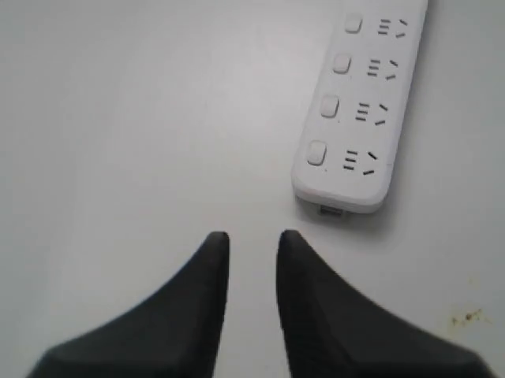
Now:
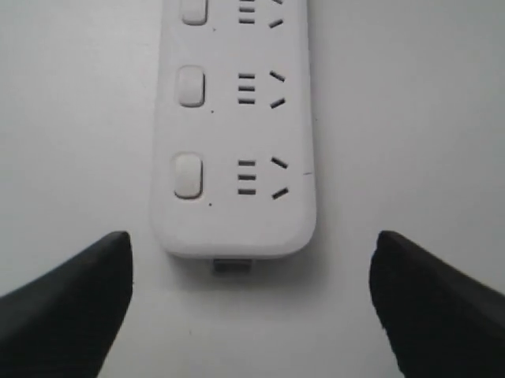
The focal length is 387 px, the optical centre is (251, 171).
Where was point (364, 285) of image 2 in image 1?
[415, 246]
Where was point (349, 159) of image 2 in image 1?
[425, 168]
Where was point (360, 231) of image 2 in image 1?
[421, 213]
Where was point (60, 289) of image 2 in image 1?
on the gripper
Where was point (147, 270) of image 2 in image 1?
[282, 204]
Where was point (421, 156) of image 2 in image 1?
[480, 176]
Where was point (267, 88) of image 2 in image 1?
[375, 113]
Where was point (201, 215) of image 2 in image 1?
[319, 174]
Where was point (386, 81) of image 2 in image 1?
[466, 124]
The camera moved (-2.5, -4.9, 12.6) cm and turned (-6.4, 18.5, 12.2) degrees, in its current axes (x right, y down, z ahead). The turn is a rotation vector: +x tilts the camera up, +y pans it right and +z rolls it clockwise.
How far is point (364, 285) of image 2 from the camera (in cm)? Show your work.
Same point in image 1: (415, 246)
Lens distortion: small
Without the rotation = (415, 246) rotated by (6.4, -18.5, -12.2) degrees = (287, 177)
Parallax in y = 177 - 285 = -108 px
Pixels from centre = 177 - 171 = 6 px
Depth = (focal length * move down - pixels from centre * move ahead) / parallax = (387 * (-4.9) - 6 * 12.6) / (-108) = (-1896.3 - 75.6) / (-108) = -1971.9 / (-108) = 18.3 cm
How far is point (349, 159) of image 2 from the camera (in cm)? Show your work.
Same point in image 1: (425, 168)
Lens distortion: small
Without the rotation = (425, 168) rotated by (6.4, -18.5, -12.2) degrees = (283, 105)
Parallax in x = 283 - 349 = -66 px
Pixels from centre = 283 - 251 = 32 px
Depth = (focal length * move right - pixels from centre * move ahead) / parallax = (387 * (-2.5) - 32 * 12.6) / (-66) = (-967.5 - 403.2) / (-66) = -1370.7 / (-66) = 20.8 cm
